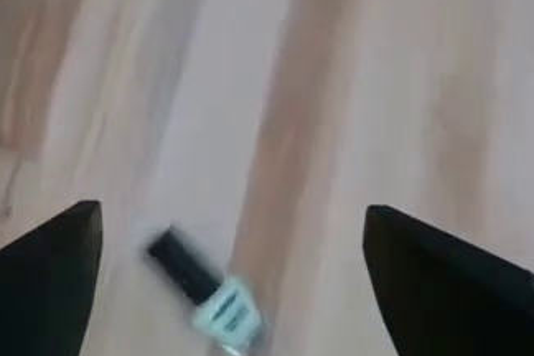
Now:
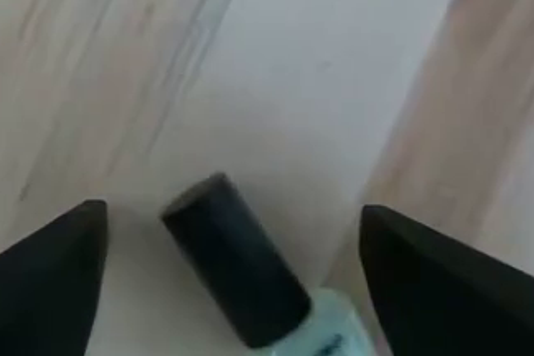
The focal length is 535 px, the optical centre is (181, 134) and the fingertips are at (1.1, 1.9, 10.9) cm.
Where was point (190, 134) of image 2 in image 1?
[152, 216]
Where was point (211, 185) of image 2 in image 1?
[167, 232]
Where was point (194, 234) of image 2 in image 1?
[164, 254]
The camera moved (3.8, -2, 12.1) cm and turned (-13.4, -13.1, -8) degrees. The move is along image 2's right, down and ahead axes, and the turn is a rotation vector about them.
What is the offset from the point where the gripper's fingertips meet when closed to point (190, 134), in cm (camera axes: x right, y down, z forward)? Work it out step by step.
Same point in image 1: (152, 216)
Lens distortion: small
With the camera's turn undone = (152, 216) rotated by (13.4, 13.1, 8) degrees = (273, 94)
Disparity in x = 273 - 190 = 83 px
Pixels from centre = 273 - 181 = 92 px
Depth = (focal length · move right - pixels from centre · move ahead) / disparity = (535 · 3.8 - 92 · 12.1) / 83 = (2033 - 1113.2) / 83 = 919.8 / 83 = 11.1 cm
Right of the camera = (x - centre x) · depth / focal length = (190 - 181) · 11.1 / 535 = 0.2 cm
Down from the camera = (y - centre y) · depth / focal length = (134 - 134) · 11.1 / 535 = 0.0 cm
From the fingertips = (right, down, depth) - fingertips = (0.2, 0.0, 11.1) - (1.1, 1.9, 10.9) = (-0.9, -1.9, 0.2) cm
Between the fingers? maybe
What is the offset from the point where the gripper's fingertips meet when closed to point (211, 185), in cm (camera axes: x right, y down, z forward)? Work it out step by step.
Same point in image 1: (167, 232)
Lens distortion: small
With the camera's turn undone = (167, 232) rotated by (13.4, 13.1, 8) degrees = (285, 112)
Disparity in x = 285 - 211 = 74 px
Pixels from centre = 285 - 181 = 104 px
Depth = (focal length · move right - pixels from centre · move ahead) / disparity = (535 · 3.8 - 104 · 12.1) / 74 = (2033 - 1258.4) / 74 = 774.6 / 74 = 10.5 cm
Right of the camera = (x - centre x) · depth / focal length = (211 - 181) · 10.5 / 535 = 0.6 cm
Down from the camera = (y - centre y) · depth / focal length = (185 - 134) · 10.5 / 535 = 1.0 cm
From the fingertips = (right, down, depth) - fingertips = (0.6, 1.0, 10.5) - (1.1, 1.9, 10.9) = (-0.5, -0.9, -0.4) cm
Between the fingers? yes
